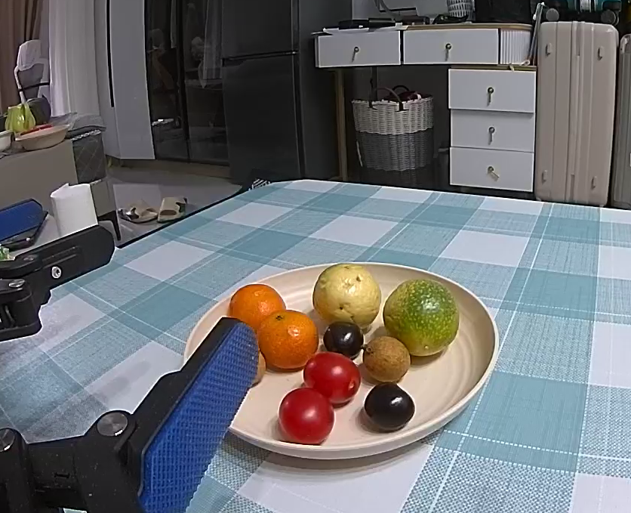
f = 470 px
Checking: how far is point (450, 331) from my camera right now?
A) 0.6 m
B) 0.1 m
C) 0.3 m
C) 0.3 m
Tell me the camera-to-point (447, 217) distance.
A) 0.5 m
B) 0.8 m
A) 0.5 m
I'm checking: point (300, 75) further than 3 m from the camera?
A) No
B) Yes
A) No
